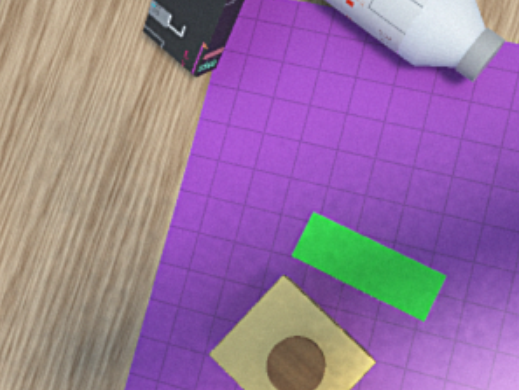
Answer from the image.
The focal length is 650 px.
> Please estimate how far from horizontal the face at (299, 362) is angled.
0 degrees
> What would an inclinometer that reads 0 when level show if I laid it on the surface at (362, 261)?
0 degrees
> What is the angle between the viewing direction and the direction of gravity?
12 degrees
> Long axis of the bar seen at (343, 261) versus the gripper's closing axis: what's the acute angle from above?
27 degrees
